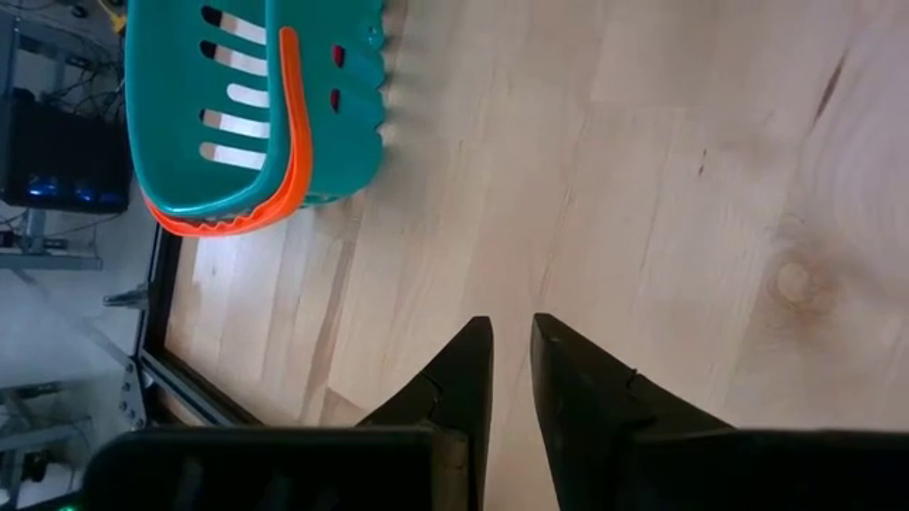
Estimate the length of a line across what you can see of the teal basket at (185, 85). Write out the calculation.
Physical size ≈ 16.9 cm
Edges: (127, 110), (384, 110)
Size in pixels = 384 - 127 = 257 px
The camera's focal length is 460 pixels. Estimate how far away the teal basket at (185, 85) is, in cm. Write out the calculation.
Distance from the camera = focal length × physical size / size in pixels = 460 × 16.9 / 257 = 30.2 cm
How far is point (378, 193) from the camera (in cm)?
31.4
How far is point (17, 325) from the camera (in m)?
3.393
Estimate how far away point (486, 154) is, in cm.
26.9
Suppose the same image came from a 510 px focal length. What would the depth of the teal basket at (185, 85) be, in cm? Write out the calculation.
Distance from the camera = focal length × physical size / size in pixels = 510 × 16.9 / 257 = 33.5 cm
